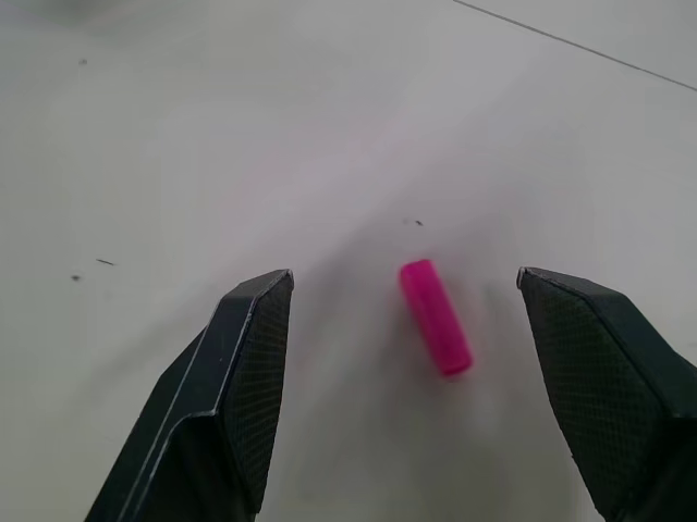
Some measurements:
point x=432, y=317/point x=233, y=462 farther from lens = point x=432, y=317
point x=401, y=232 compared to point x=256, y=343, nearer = point x=256, y=343
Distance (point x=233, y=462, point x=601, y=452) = 2.3 inches
